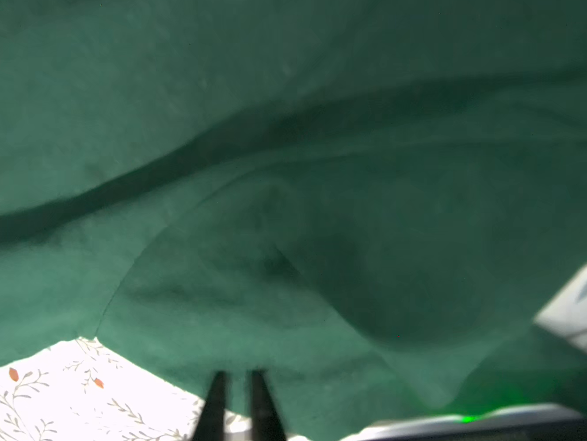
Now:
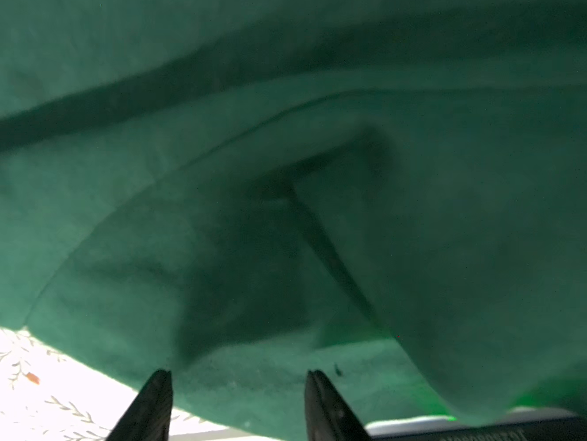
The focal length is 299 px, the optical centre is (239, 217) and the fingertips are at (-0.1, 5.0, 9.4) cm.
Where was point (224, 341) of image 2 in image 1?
[233, 343]
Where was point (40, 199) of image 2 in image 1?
[103, 244]
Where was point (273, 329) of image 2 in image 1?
[269, 332]
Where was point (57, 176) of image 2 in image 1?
[112, 228]
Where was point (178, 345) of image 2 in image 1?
[199, 348]
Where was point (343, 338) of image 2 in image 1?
[329, 339]
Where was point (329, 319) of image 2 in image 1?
[313, 322]
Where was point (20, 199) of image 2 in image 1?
[91, 245]
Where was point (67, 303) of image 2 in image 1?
[121, 318]
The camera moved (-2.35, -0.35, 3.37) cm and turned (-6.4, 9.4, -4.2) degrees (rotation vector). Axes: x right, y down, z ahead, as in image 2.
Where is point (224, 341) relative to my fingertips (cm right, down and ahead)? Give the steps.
In image 1: (233, 343)
Lens distortion: small
With the camera's turn undone = (233, 343) rotated by (6.4, -9.4, 4.2) degrees = (177, 305)
Shift in x = 177 − 224 = -47 px
Pixels from centre = 177 − 239 = -62 px
Depth = (focal length × move right − pixels from centre × move ahead) ÷ shift = (299 × (-2.35) − (-62) × 3.37) ÷ (-47) = (-702.65 − (-208.94)) ÷ (-47) = -493.71 ÷ (-47) = 10.5 cm
Right of the camera ≈ -0.5 cm
Down from the camera ≈ 4.1 cm
Offset = (right, down, depth) − fingertips = (-0.5, 4.1, 10.5) − (-0.1, 5.0, 9.4) = (-0.4, -0.9, 1.1) cm
Between the fingers? maybe
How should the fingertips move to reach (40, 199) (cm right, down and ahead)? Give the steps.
In image 1: (103, 244)
Lens distortion: small
With the camera's turn undone = (103, 244) rotated by (6.4, -9.4, 4.2) degrees = (38, 199)
Shift in x = 38 − 40 = -2 px, too small to triangulate
Depth by eye ≈ 8.7 cm
Right of the camera = (x − centre x) × depth ÷ focal length = (40 − 239) × 8.7 ÷ 299 = -5.8 cm
Down from the camera = (y − centre y) × depth ÷ focal length = (199 − 217) × 8.7 ÷ 299 = -0.5 cm
Offset = (right, down, depth) − fingertips = (-5.8, -0.5, 8.7) − (-0.1, 5.0, 9.4) = (-5.7, -5.5, -0.7) cm
Between the fingers? no
